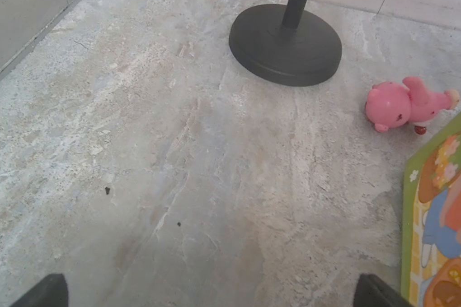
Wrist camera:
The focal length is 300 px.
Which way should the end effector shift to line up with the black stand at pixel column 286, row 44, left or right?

right

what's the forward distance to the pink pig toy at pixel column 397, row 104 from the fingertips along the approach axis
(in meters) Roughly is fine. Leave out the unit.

0.15

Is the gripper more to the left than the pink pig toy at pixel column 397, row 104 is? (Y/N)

Y

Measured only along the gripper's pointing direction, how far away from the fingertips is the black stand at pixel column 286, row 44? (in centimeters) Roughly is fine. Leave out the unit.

22

